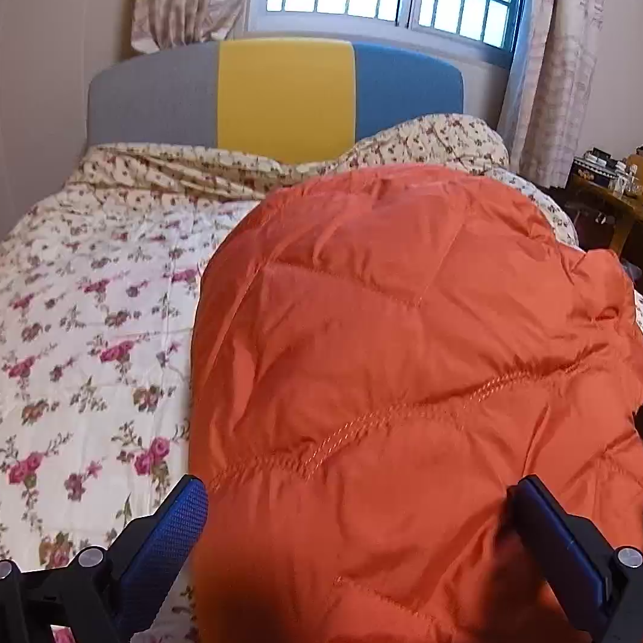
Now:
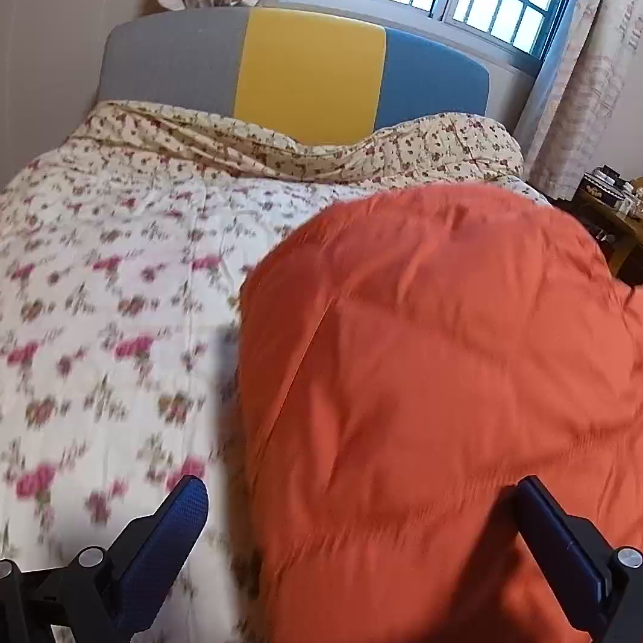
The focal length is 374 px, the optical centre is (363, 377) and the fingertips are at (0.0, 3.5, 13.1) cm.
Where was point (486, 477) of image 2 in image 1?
[390, 408]
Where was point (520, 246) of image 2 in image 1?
[438, 205]
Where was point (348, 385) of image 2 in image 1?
[263, 333]
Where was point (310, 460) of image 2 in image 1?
[228, 403]
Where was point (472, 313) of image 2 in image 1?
[380, 261]
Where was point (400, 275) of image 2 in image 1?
[318, 237]
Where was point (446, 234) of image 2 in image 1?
[369, 203]
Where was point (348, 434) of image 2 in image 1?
[261, 375]
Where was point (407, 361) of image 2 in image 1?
[317, 306]
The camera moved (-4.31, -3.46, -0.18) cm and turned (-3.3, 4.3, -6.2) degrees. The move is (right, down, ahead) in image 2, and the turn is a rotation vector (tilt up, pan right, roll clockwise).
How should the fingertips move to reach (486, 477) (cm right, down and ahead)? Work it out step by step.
In image 1: (390, 408)
Lens distortion: small
Corrected for the turn = (390, 408) rotated by (3.3, -4.3, 6.2) degrees = (360, 388)
Shift in x = 360 - 486 = -126 px
Pixels from centre = 360 - 363 = -3 px
Depth = (focal length · move right - pixels from centre · move ahead) / shift = (374 · (-4.31) - (-3) · (-0.18)) / (-126) = (-1611.94 - 0.54) / (-126) = -1612.48 / (-126) = 12.8 cm
Right of the camera ≈ 4.5 cm
Down from the camera ≈ 3.7 cm
From the fingertips = (right, down, depth) - fingertips = (4.5, 3.7, 12.8) - (0.0, 3.5, 13.1) = (4.5, 0.2, -0.3) cm
Would closing now pinch that exact spot? maybe
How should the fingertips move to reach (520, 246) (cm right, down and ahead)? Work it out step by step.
In image 1: (438, 205)
Lens distortion: too large to triangulate
Depth ≈ 16.3 cm
Right of the camera ≈ 7.7 cm
Down from the camera ≈ -6.4 cm
From the fingertips = (right, down, depth) - fingertips = (7.7, -6.4, 16.3) - (0.0, 3.5, 13.1) = (7.7, -9.9, 3.2) cm
Would closing now pinch that exact spot? no
